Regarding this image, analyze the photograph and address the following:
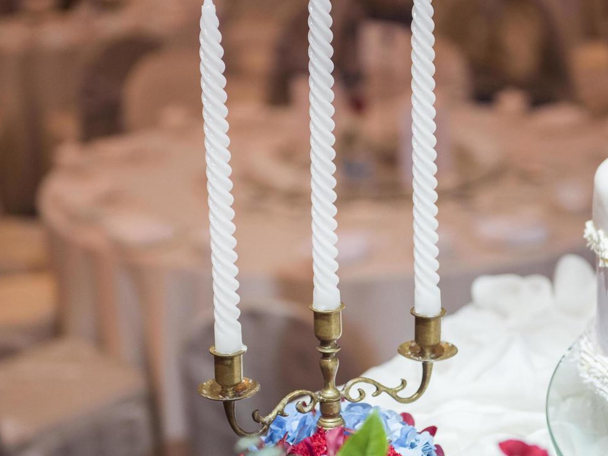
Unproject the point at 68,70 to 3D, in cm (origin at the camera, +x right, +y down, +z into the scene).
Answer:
(-135, -90, 576)

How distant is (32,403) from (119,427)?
28cm

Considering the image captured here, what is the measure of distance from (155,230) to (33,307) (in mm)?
946

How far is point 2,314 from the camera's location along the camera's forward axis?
3.79 meters

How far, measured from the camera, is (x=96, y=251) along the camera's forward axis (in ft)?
10.6

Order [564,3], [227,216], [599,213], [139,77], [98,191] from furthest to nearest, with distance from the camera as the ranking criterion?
1. [564,3]
2. [139,77]
3. [98,191]
4. [599,213]
5. [227,216]

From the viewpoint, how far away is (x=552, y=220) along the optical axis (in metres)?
3.07

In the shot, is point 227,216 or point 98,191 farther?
point 98,191

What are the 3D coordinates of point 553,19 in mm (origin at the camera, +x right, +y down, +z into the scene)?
(1842, -1543, 7367)

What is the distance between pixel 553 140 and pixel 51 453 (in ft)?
7.01

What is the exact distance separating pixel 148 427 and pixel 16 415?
0.42 metres

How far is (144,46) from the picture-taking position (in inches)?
187

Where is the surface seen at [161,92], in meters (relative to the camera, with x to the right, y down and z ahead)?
(-0.67, -0.63, 4.68)

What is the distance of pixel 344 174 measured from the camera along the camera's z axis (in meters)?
3.50

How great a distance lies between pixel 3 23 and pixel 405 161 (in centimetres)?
353

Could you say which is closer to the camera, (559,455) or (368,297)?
(559,455)

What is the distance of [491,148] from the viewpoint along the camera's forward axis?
11.9ft

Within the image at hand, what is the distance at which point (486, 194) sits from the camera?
130 inches

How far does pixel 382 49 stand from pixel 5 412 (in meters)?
1.85

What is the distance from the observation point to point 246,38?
25.6ft

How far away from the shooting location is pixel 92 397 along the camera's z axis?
317 centimetres

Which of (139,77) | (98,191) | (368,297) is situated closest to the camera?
(368,297)
